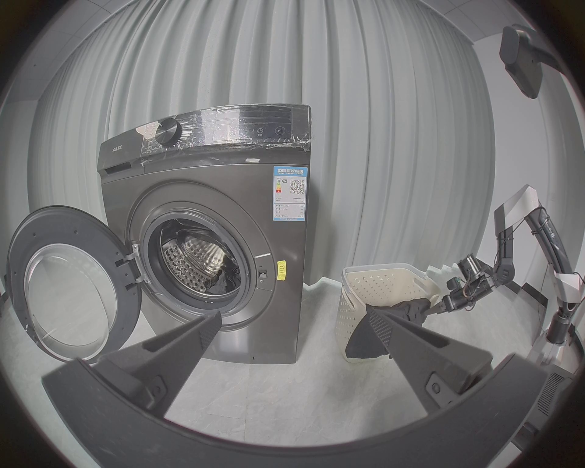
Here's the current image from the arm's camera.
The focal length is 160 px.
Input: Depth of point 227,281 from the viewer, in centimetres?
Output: It's roughly 57.6 centimetres from the lens.
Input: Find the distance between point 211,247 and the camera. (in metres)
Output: I'd estimate 0.673 metres.
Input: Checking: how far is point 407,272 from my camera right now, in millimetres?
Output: 644 millimetres.
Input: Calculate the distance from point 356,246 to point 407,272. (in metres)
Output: Estimated: 0.429 metres.
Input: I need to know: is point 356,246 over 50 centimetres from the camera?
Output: yes
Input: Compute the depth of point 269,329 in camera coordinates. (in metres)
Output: It's 0.444 metres away.
